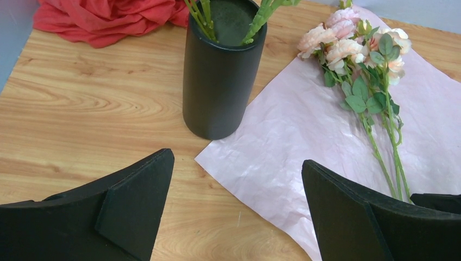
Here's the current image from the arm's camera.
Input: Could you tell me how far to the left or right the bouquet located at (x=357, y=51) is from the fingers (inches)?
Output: Centering the tool tip on the bouquet located at (x=357, y=51) calls for a sideways translation of 8.7in right.
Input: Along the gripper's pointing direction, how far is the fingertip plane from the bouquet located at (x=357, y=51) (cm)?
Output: The gripper's remaining advance to be level with the bouquet located at (x=357, y=51) is 31.1cm.
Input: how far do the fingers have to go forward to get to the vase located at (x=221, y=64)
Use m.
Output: In the gripper's forward direction, the gap from the tips to the vase located at (x=221, y=64) measures 0.103m.
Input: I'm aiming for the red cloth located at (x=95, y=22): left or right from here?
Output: With respect to the fingers, the red cloth located at (x=95, y=22) is located on the left.
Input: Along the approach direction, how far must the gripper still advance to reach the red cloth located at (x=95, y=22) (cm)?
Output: In the gripper's forward direction, the gap from the tips to the red cloth located at (x=95, y=22) measures 28.4cm.
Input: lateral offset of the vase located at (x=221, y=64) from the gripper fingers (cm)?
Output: The arm's lateral step to align the jaws with the vase located at (x=221, y=64) is 1.3cm left.
